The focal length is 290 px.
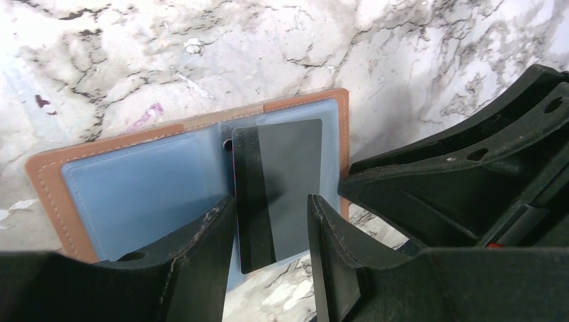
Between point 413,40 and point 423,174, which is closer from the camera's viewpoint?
point 423,174

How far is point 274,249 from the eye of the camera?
17.4cm

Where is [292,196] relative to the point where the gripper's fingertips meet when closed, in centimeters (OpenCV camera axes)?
(1.0, 0.0, 2.2)

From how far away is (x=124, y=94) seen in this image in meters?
0.119

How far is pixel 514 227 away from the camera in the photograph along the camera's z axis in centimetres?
13.8

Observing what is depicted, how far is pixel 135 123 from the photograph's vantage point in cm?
12.4

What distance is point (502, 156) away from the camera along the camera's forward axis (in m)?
0.126

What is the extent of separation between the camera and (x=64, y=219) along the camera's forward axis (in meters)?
0.117

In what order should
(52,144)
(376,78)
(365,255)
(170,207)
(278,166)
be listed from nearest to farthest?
(365,255) < (52,144) < (170,207) < (278,166) < (376,78)

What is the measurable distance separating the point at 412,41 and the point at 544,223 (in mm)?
141

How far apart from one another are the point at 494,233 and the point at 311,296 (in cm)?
13.7

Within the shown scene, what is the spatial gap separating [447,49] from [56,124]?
26.3cm

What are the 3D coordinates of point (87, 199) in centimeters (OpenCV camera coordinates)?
(-8.2, 1.4, 11.8)

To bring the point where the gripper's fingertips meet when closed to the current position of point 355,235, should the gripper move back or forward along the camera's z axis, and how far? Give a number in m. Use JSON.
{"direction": "back", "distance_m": 0.058}

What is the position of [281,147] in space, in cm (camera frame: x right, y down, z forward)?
(-0.3, -0.9, 15.9)

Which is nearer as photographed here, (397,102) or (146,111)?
(146,111)

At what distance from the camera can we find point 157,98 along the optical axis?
0.127 meters

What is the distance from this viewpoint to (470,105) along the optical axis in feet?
0.917

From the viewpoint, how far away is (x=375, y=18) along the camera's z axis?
0.183 m

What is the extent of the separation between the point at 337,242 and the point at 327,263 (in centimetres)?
1.7

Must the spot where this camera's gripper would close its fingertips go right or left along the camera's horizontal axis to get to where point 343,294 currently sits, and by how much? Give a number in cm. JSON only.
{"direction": "right", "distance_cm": 2.2}

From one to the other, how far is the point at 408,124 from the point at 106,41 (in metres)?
0.208

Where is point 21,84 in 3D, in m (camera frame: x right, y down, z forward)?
(-0.094, -0.028, 0.101)

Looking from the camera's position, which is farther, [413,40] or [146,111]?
[413,40]

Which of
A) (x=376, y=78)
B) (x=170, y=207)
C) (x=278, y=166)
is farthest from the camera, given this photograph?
(x=376, y=78)

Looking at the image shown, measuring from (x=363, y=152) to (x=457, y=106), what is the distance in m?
0.125

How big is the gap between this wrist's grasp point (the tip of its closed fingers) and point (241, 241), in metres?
0.032
